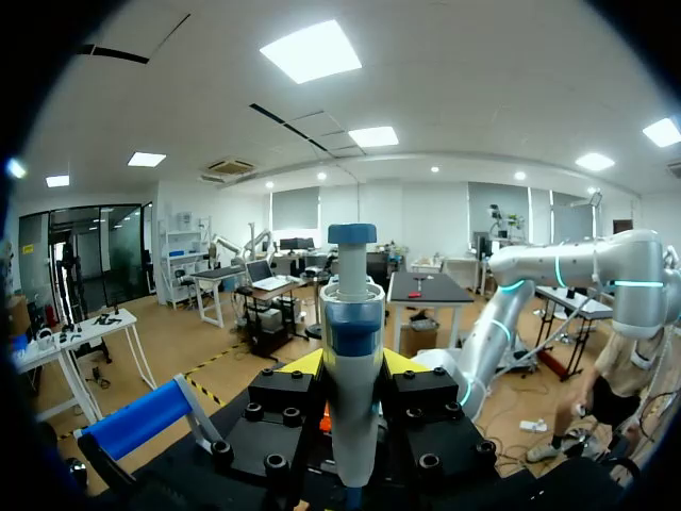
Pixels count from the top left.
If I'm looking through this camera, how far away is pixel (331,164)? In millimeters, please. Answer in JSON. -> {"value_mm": 3734}
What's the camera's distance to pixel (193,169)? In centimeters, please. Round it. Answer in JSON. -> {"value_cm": 314}
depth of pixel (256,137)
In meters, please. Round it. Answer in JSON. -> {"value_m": 2.50}
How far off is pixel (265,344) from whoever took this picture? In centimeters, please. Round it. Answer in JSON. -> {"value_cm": 241}
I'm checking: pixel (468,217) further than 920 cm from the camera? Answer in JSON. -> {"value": false}
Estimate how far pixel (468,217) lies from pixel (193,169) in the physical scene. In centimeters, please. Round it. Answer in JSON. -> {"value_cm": 579}
